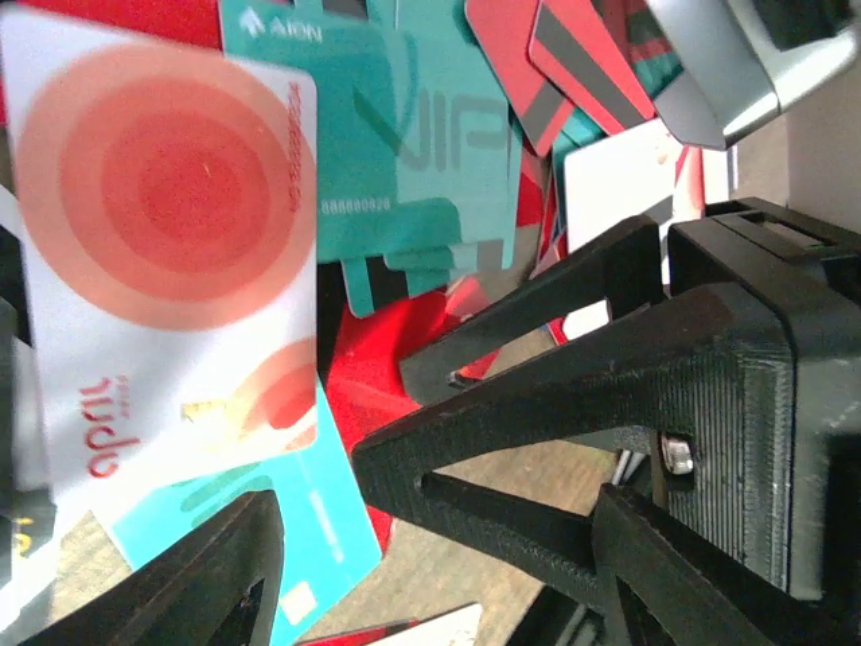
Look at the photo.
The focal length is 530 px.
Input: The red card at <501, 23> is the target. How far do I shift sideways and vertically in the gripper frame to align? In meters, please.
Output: Right: 0.018 m, up: 0.088 m
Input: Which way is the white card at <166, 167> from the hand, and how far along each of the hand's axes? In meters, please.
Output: Left: 0.052 m, up: 0.057 m, forward: 0.032 m
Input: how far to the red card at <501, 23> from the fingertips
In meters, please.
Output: 0.136 m
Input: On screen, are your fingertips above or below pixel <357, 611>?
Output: Above
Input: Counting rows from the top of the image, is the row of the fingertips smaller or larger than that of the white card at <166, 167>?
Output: Larger
